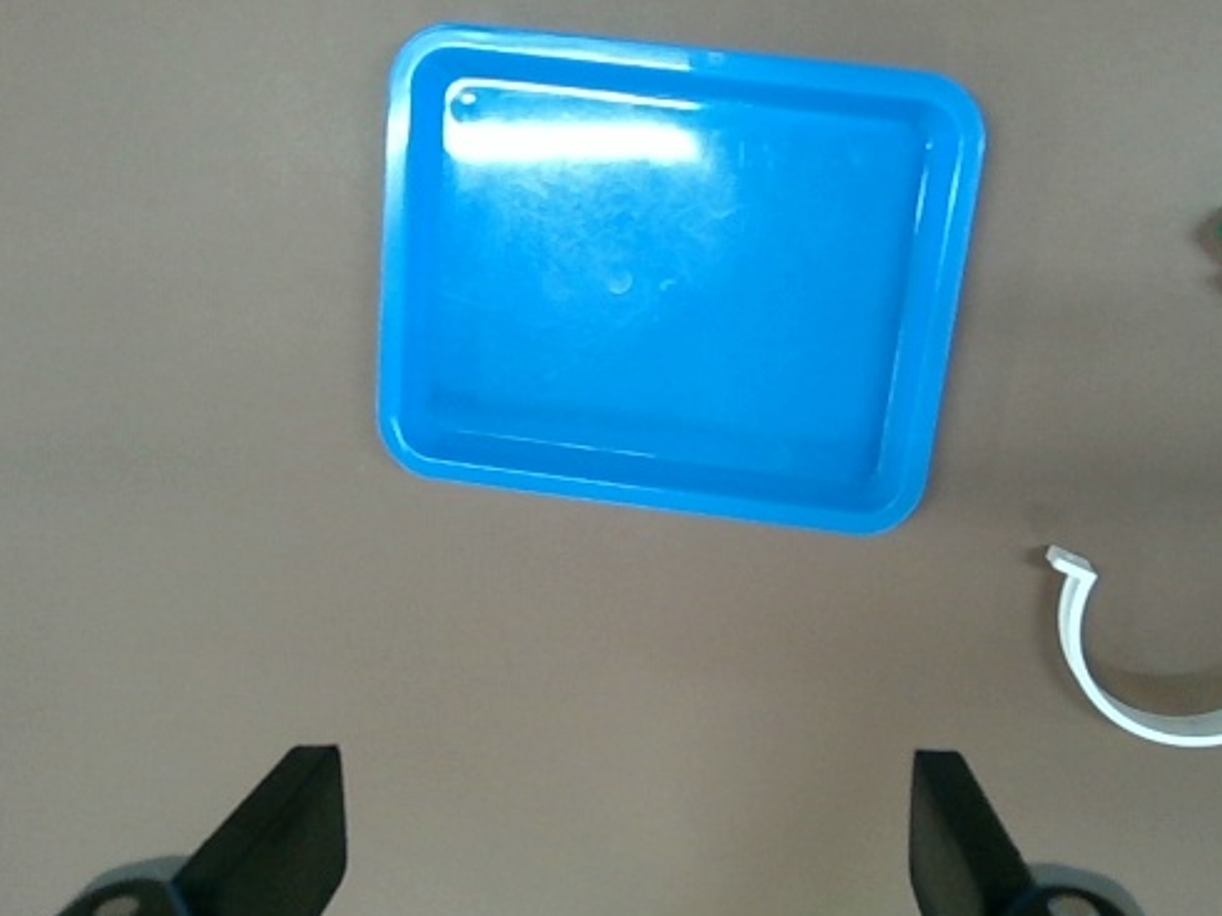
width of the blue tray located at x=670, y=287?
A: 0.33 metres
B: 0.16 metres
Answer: A
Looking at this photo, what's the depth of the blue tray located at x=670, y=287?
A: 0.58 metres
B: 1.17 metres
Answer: A
